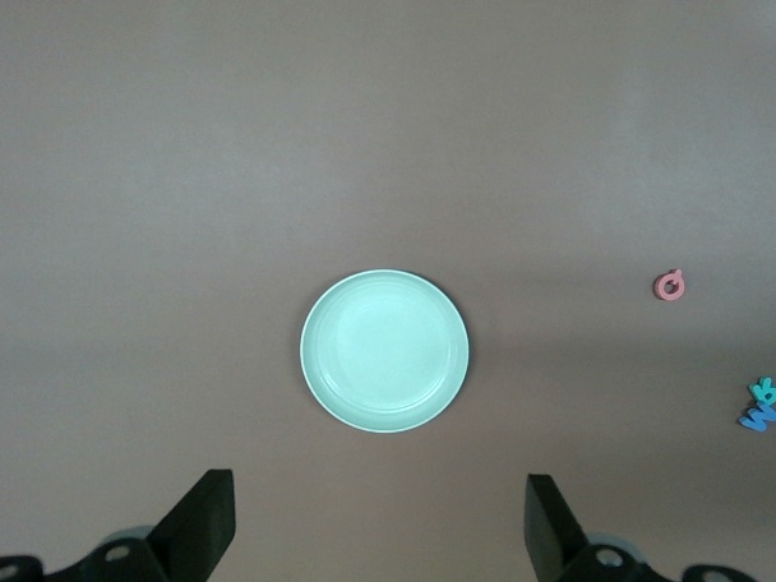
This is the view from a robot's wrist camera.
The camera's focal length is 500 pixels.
### is it lined up with the mint green plate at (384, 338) within 3.9 centimeters or not
Yes

### How far does the TCP still need to travel forward to reach the level of the mint green plate?
44.2 centimeters

